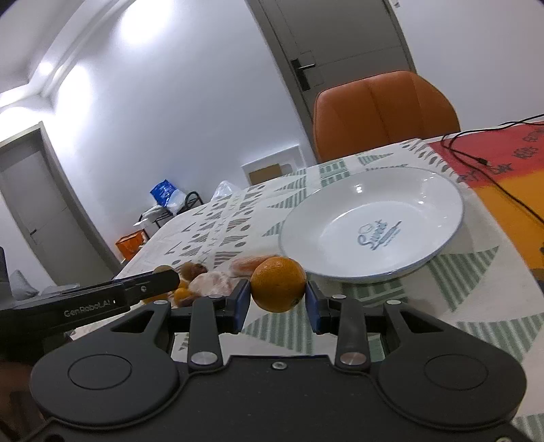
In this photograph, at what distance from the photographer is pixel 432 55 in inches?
38.22

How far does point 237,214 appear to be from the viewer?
485mm

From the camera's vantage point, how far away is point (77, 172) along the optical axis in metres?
2.11

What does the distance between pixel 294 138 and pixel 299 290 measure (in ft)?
5.55

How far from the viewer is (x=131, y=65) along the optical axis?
152.0 cm

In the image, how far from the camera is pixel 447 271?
18.8 centimetres

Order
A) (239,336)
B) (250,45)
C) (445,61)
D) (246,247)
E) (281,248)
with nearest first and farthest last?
(239,336) → (281,248) → (246,247) → (445,61) → (250,45)

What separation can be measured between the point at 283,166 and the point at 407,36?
1289 mm

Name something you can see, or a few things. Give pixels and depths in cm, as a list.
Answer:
- white plate (323,221): 32.3 cm

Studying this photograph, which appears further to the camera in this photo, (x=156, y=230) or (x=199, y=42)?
(x=156, y=230)

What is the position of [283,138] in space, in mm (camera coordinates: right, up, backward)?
(26, 599, -1713)

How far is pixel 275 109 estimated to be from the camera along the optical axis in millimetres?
1614

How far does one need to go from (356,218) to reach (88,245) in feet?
9.68

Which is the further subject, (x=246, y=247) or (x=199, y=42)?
(x=199, y=42)

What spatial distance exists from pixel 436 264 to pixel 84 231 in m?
3.04

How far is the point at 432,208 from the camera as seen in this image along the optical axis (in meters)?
0.24

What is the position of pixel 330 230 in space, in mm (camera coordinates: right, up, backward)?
(64, -7, -310)

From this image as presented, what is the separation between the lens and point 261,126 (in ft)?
5.55
